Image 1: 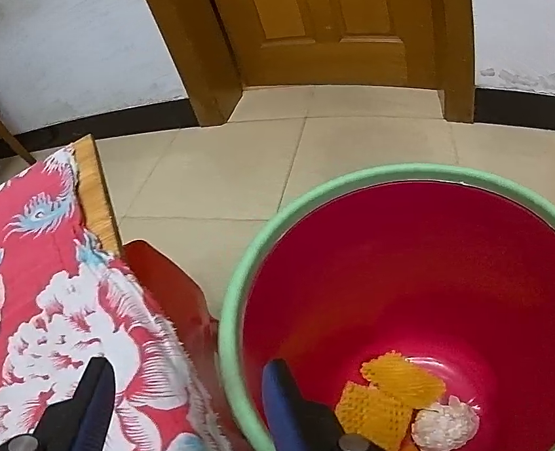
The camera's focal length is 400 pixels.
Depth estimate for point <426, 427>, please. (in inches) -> ~13.5 in.
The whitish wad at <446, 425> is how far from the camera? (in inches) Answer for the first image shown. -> ~13.3 in.
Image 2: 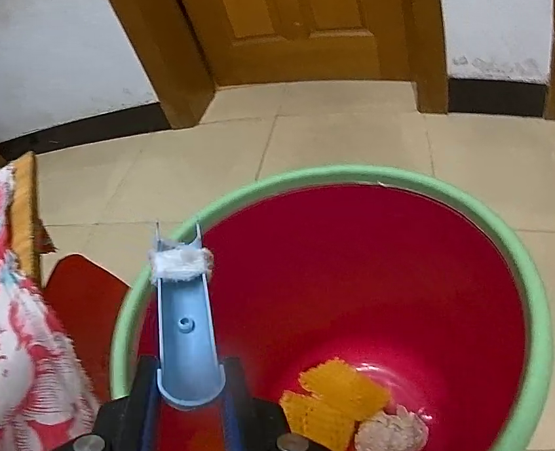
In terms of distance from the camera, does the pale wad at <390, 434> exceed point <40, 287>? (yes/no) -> Yes.
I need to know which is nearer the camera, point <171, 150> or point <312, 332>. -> Point <312, 332>.
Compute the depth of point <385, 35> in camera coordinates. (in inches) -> ~49.4 in.
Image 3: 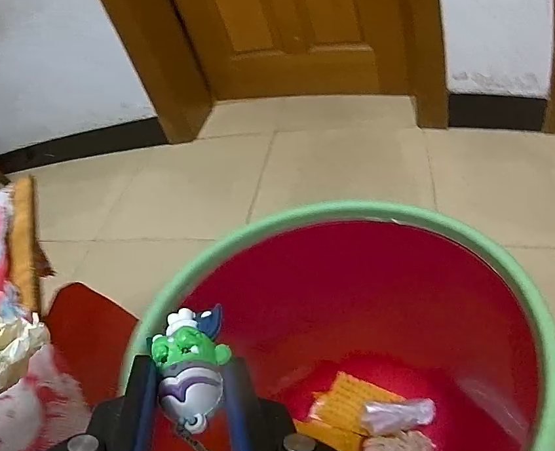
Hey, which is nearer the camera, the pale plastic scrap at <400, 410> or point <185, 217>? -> The pale plastic scrap at <400, 410>.
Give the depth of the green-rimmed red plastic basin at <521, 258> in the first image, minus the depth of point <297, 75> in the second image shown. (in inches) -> -47.4 in.
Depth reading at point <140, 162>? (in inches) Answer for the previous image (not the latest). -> ~54.0 in.
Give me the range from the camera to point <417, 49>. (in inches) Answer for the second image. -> ~43.3 in.
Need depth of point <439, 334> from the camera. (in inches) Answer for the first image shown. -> ~15.6 in.
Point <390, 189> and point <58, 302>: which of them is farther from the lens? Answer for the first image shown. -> Point <390, 189>.
